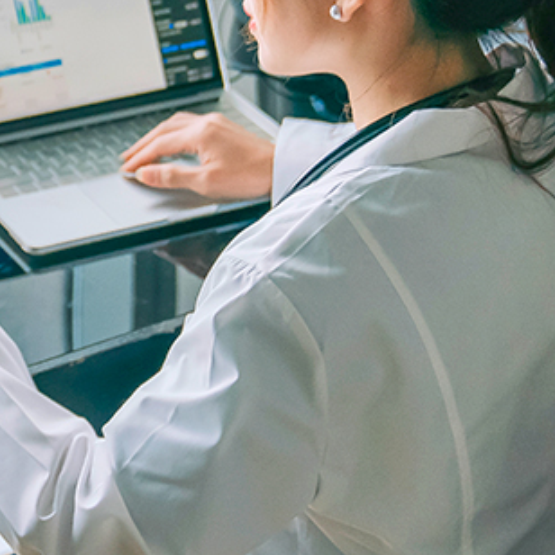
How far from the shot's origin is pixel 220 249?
1.25 m

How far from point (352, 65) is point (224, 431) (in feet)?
0.98

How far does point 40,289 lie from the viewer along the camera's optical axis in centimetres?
117

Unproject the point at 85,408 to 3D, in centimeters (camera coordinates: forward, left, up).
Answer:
(112, 16, -11)

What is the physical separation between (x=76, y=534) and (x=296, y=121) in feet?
1.83

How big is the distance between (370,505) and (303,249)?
0.63 feet

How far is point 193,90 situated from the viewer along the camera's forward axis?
147cm

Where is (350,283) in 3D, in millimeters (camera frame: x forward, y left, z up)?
(823, -43, -3)

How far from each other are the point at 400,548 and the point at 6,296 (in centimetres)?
42

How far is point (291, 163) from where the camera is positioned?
4.07 ft

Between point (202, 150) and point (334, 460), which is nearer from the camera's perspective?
point (334, 460)

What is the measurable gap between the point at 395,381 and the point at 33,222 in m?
0.50

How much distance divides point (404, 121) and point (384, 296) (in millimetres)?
120

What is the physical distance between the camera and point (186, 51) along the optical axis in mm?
1466

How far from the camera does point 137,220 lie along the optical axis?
1.26m

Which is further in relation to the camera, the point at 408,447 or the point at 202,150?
the point at 202,150

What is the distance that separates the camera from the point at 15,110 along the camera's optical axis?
138cm

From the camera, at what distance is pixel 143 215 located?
1265 mm

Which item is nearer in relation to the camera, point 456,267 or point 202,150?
point 456,267

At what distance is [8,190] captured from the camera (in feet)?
4.26

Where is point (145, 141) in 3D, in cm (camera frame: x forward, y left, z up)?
(134, 13, 14)
